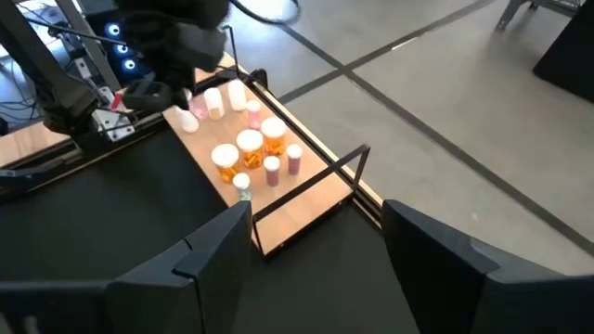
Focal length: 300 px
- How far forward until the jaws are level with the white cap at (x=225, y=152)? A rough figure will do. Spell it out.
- Sixteen inches.
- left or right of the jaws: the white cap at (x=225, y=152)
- Left.
